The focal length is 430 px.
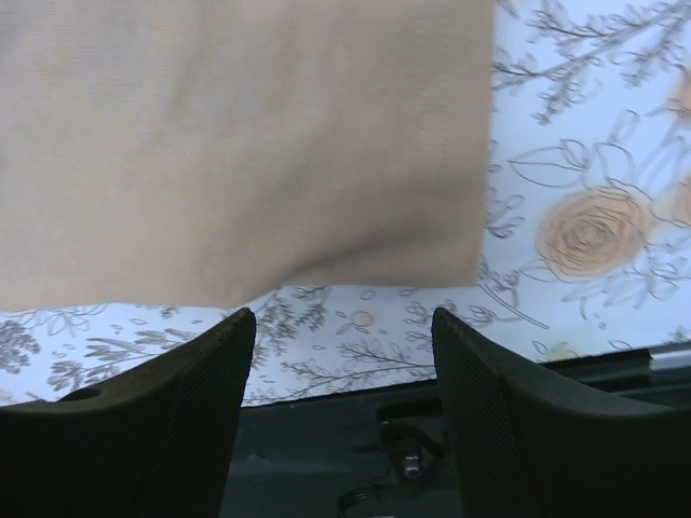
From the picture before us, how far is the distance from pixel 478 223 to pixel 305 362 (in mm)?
105

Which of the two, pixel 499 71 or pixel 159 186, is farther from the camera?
pixel 159 186

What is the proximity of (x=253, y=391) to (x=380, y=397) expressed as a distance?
0.219 feet

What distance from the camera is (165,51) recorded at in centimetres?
13.3

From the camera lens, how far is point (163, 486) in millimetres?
77

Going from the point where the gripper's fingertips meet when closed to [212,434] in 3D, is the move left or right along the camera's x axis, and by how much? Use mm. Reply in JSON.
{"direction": "left", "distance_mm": 31}

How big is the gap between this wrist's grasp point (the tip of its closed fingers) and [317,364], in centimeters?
6.6

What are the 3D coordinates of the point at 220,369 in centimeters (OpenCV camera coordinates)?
(-3.2, 2.7, 10.9)

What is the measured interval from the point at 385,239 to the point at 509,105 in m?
0.063

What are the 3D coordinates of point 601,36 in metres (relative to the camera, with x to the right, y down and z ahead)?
(0.074, -0.066, 0.121)

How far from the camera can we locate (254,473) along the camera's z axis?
26.5 cm

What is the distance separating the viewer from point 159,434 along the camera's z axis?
75 millimetres

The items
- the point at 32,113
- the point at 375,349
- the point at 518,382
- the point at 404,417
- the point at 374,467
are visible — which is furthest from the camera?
the point at 374,467

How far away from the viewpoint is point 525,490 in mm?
71

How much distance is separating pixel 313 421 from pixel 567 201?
0.549ft

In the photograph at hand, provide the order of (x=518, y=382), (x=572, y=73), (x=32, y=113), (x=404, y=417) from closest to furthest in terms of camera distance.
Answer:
(x=518, y=382) < (x=572, y=73) < (x=32, y=113) < (x=404, y=417)

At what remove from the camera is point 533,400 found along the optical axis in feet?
0.233

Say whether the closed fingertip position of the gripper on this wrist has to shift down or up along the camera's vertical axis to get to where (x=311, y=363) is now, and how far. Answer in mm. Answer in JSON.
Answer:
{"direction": "down", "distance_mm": 29}

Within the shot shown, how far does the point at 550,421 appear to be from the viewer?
0.062 metres

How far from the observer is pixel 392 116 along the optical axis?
5.45 inches

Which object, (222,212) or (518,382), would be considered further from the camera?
(222,212)

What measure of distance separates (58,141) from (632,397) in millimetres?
261

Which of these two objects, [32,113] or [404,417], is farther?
[404,417]

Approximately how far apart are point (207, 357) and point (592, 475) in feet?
0.259

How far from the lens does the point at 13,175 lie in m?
0.163

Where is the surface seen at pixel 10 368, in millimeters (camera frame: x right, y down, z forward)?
(-184, 57, 229)

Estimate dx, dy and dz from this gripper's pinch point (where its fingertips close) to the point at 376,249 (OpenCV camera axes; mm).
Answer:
(13, -25, 18)
